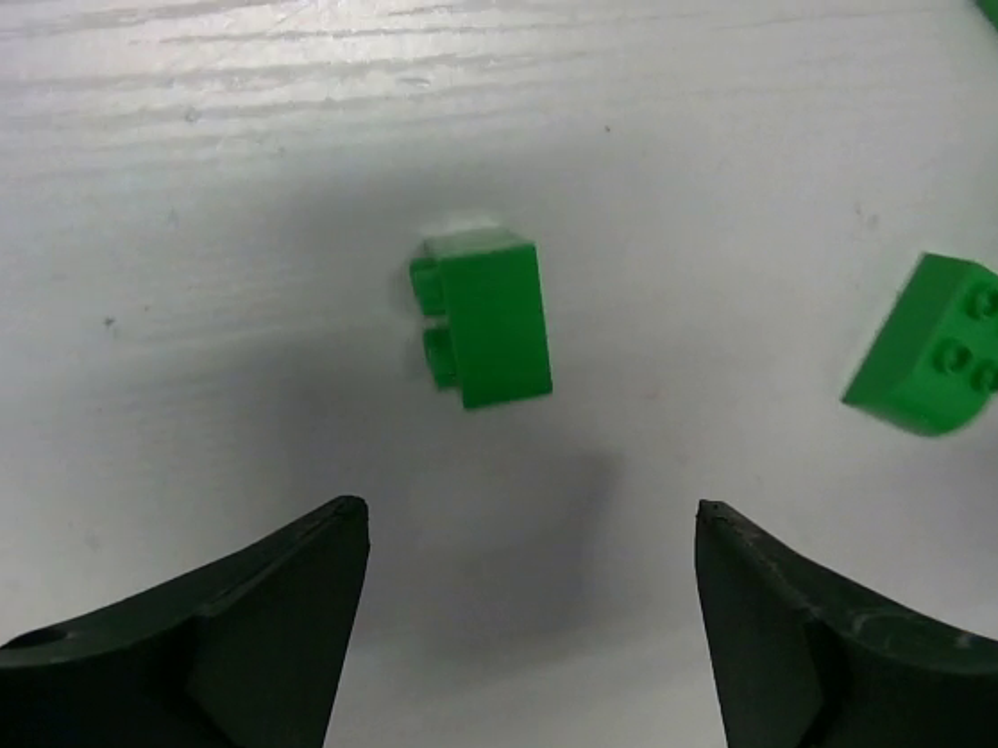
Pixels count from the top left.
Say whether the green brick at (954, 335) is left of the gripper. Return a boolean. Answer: false
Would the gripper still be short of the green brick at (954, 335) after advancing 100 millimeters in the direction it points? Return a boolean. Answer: false
